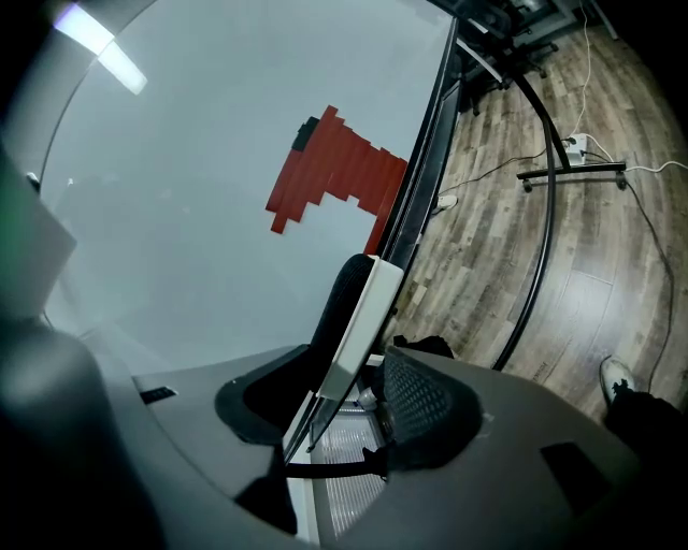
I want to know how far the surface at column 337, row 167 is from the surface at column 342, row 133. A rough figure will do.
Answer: 3 cm
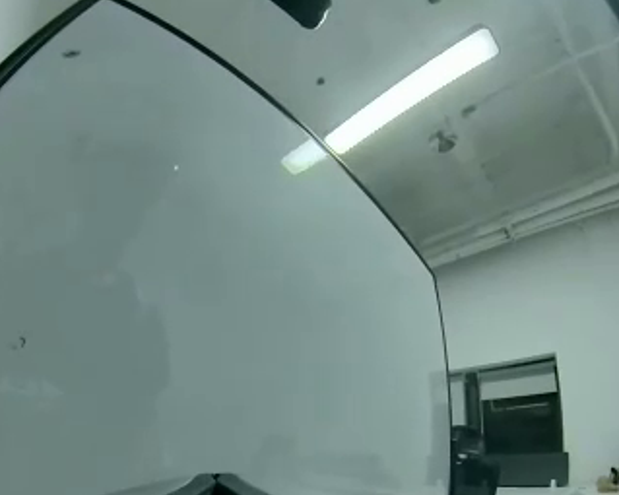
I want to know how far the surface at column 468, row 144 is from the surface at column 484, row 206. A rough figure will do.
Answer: 78 cm
